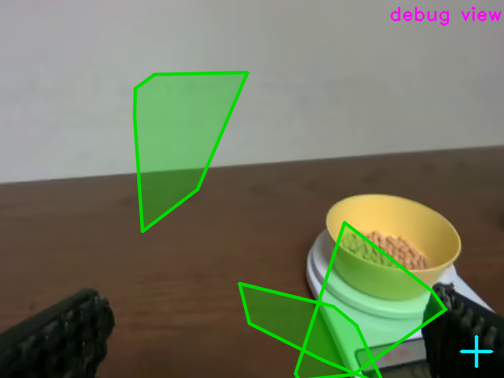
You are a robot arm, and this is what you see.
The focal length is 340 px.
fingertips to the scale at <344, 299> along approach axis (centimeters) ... 15.9
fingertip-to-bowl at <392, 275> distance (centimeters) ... 20.0
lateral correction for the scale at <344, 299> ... right
